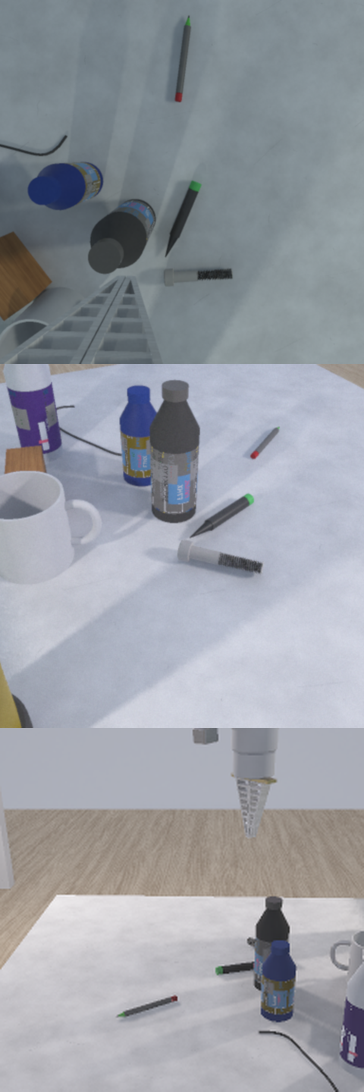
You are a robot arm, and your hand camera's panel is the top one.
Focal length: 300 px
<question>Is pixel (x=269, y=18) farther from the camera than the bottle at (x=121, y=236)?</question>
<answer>yep</answer>
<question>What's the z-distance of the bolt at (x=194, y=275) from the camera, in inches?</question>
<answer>The camera is 16.8 inches from the bolt at (x=194, y=275).</answer>
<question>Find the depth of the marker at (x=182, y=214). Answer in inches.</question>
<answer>The marker at (x=182, y=214) sits about 16.7 inches away.</answer>
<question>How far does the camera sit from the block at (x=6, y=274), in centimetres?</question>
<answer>Depth: 38.3 centimetres.</answer>
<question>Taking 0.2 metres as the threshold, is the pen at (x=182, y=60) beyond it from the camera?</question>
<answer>yep</answer>
